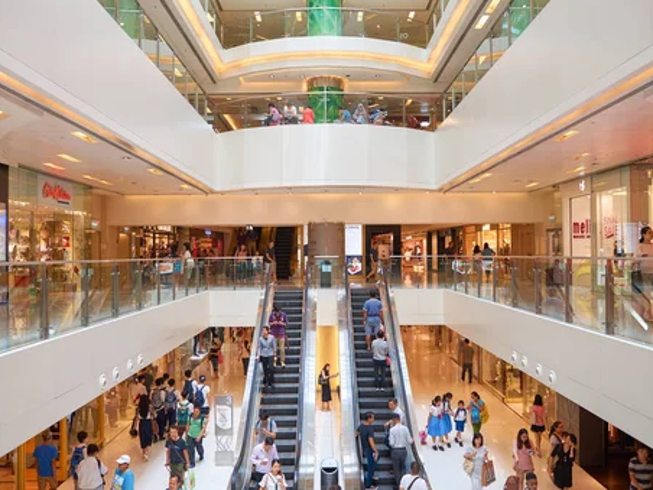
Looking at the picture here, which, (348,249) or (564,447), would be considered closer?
(564,447)

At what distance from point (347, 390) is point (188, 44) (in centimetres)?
1089

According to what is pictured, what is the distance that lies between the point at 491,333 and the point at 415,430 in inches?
95.6

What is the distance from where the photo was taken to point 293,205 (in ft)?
65.5

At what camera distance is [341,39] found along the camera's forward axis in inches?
703

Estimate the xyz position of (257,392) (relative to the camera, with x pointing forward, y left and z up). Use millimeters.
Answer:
(11938, 1378, -2961)

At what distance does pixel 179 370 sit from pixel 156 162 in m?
8.99

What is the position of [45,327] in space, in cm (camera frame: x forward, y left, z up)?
(684, 323, -95)

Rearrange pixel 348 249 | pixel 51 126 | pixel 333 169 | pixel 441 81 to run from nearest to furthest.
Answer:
pixel 51 126 < pixel 333 169 < pixel 441 81 < pixel 348 249

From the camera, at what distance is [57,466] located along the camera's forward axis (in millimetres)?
11161

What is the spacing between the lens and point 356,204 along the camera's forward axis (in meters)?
20.0

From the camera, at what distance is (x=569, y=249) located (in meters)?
15.8

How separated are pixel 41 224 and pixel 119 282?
244 inches

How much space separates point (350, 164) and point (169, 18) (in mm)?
6122

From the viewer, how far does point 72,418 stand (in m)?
12.3

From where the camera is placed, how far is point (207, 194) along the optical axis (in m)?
19.4

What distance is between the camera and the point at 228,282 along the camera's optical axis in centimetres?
1670

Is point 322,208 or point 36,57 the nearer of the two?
point 36,57

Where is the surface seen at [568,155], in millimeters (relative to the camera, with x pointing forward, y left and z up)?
(11976, -4885, 1808)

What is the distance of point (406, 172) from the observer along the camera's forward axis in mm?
17559

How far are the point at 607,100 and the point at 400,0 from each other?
13967 mm

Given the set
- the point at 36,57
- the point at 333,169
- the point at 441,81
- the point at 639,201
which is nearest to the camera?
the point at 36,57
